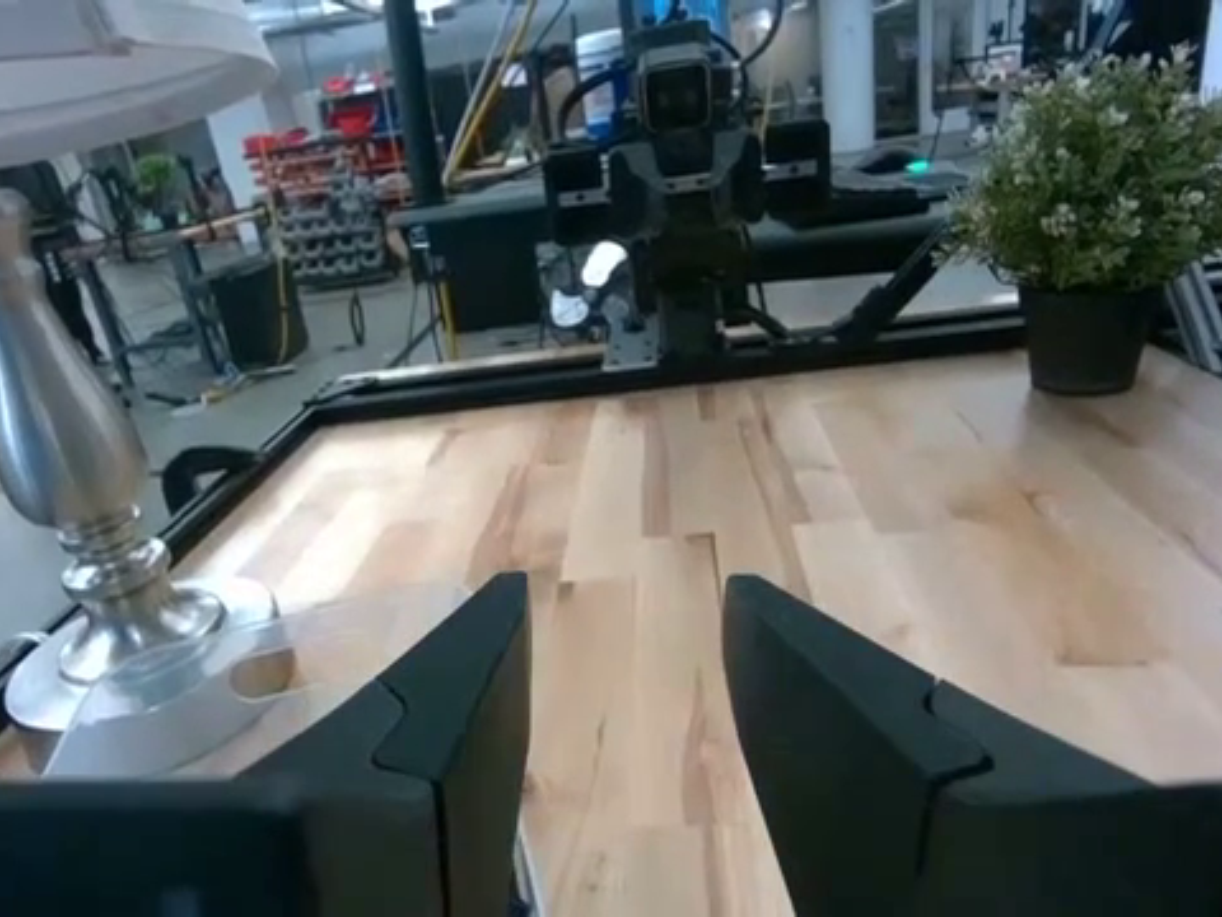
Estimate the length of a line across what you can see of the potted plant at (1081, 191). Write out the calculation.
Real span ≈ 14.6 cm
Edge pixels: (1005, 123), (1178, 277)
Span in pixels = √((1178 - 1005)² + (277 - 123)²) = 232 px
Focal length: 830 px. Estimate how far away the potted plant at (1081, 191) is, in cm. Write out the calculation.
Distance from the camera = focal length · real span / span in pixels = 830 · 14.6 / 232 = 52.2 cm
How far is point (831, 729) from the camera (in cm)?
7.4
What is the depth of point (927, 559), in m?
0.417
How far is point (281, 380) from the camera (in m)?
3.655
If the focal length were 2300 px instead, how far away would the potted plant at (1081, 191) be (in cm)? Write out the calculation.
Distance from the camera = focal length · real span / span in pixels = 2300 · 14.6 / 232 = 144.7 cm
